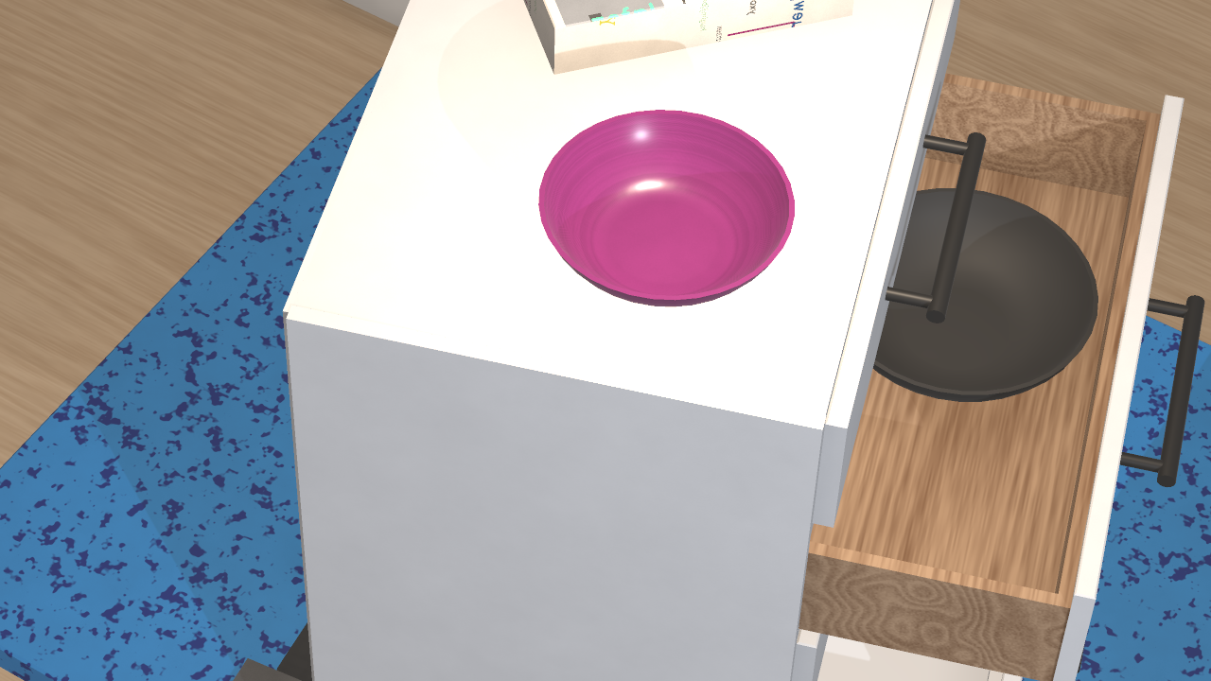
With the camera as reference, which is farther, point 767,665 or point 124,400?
point 124,400

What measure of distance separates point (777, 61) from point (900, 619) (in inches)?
12.95

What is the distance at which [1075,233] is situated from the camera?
6.607 feet

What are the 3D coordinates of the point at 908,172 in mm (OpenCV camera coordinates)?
(172, -95, 1783)

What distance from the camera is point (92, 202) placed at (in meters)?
3.492

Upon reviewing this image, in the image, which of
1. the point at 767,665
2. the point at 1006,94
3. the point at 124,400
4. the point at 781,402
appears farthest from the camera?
the point at 124,400

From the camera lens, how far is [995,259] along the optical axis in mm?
1982

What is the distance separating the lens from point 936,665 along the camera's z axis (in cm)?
204.6

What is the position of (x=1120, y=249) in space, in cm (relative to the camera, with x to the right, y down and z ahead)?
(32.1, -5.7, 196.5)

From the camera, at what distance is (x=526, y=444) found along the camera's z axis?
1718 mm

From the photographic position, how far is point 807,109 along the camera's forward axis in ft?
5.892

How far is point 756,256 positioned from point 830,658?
43.3cm

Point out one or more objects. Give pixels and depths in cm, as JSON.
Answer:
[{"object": "bowl", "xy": [666, 207], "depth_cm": 173.9}]

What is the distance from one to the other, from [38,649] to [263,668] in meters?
0.157

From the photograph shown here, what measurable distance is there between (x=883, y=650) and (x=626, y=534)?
35.2cm

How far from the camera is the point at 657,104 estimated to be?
179.5cm

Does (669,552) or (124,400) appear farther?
(124,400)

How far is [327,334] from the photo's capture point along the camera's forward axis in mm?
1687
